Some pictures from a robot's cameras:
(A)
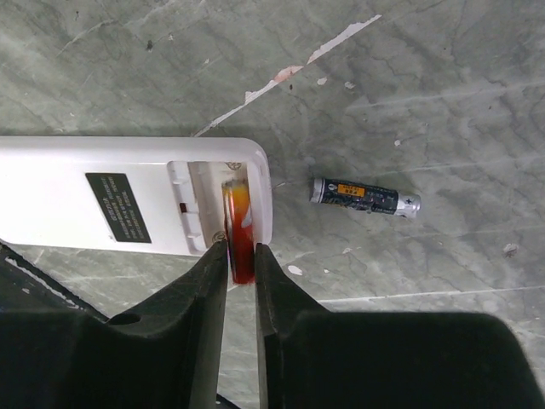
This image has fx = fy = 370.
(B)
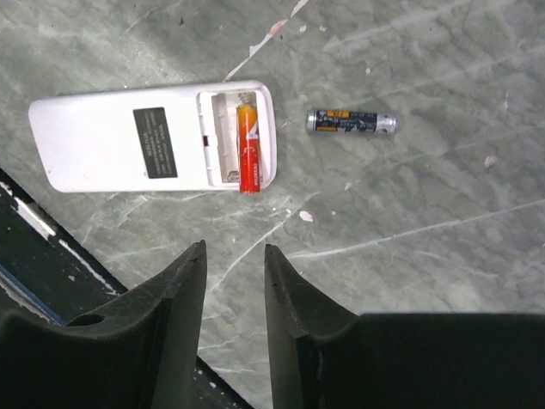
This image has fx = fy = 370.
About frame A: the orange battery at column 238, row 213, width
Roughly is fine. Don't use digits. ten millimetres
